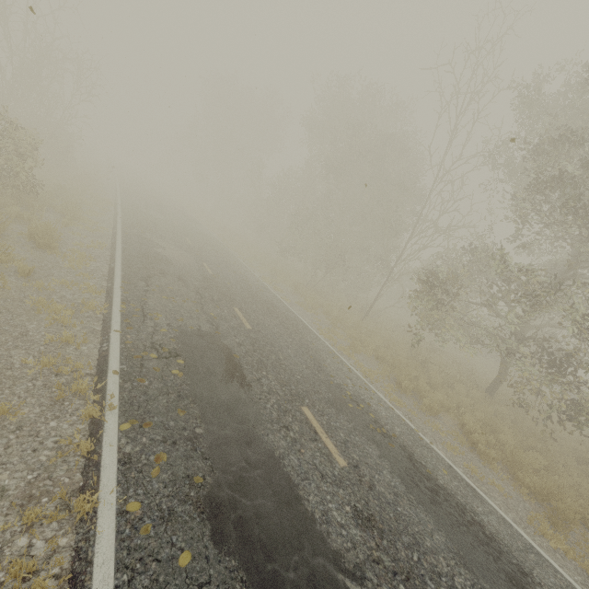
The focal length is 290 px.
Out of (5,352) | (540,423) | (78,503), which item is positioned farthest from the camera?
(540,423)

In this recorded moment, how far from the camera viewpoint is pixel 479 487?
696cm

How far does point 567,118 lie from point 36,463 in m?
18.9

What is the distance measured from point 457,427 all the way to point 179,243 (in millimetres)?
15084

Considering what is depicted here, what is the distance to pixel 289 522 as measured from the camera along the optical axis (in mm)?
3840

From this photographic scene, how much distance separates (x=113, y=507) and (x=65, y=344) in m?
3.49

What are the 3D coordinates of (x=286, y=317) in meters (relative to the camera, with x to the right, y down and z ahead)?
(-0.32, 0.93, 12.21)

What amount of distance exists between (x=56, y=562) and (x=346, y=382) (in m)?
7.08

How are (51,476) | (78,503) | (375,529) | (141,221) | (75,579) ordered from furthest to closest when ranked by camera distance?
1. (141,221)
2. (375,529)
3. (51,476)
4. (78,503)
5. (75,579)

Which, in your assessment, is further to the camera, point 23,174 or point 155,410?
point 23,174

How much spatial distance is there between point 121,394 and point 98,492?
1791 mm

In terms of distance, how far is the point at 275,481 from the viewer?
14.2 feet

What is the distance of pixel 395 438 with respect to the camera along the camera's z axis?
6961 mm

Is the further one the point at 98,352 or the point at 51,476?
the point at 98,352

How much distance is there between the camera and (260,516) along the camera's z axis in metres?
3.76

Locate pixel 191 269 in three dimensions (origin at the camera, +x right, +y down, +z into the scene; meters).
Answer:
(-4.37, -1.08, 12.54)

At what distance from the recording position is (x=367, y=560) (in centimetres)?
379

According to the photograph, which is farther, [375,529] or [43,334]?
[43,334]

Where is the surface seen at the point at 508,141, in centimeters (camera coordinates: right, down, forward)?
(1097, -786, 1510)

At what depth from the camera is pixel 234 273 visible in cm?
1506

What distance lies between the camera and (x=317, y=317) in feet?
50.3

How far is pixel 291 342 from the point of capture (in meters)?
9.64

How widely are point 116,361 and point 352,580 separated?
16.1ft
